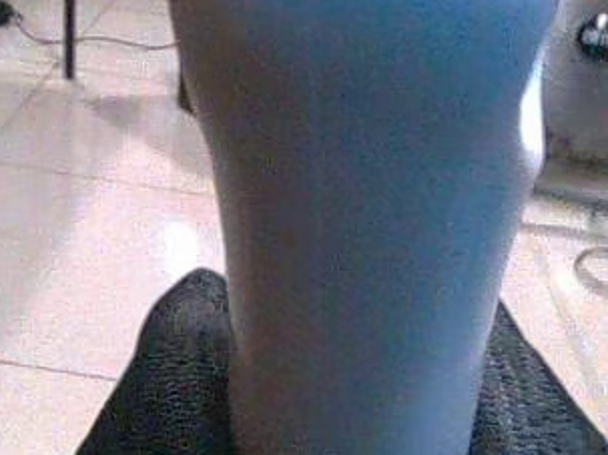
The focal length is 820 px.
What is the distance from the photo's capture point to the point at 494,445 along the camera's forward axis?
6.2 cm

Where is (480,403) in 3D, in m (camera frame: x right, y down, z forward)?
(0.014, 0.014, 0.067)

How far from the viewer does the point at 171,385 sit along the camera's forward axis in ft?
0.214

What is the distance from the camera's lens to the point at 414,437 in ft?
0.195

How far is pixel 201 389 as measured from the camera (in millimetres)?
65

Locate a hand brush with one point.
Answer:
(376, 175)

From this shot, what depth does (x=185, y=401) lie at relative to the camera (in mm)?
64

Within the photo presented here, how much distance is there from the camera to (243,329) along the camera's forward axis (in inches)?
2.39

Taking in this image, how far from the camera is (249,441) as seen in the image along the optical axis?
0.209 ft

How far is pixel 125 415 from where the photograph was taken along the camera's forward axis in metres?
0.064

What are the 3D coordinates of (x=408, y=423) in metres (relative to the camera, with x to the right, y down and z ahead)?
(0.007, 0.014, 0.059)
